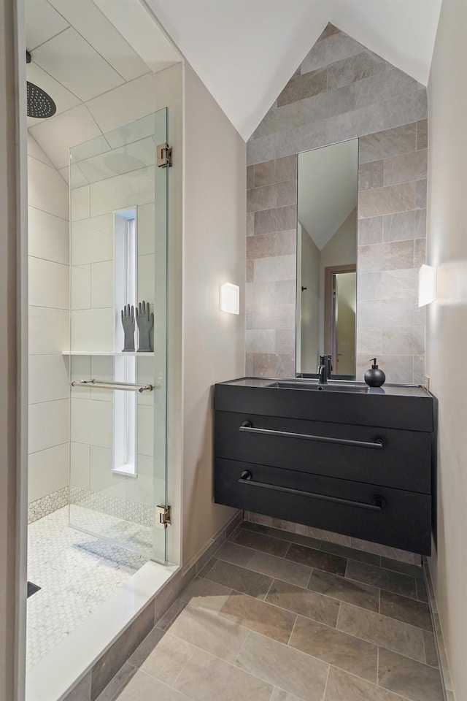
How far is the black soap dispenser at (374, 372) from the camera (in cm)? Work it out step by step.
Opposite edges: (374, 357), (374, 387)
Actual size: about 16.2 cm
Size in the image = 387 - 357 = 30 px
Focal length: about 330 px
Depth = focal length * actual size / size in the image = 330 * 16.2 / 30 = 178.2 cm
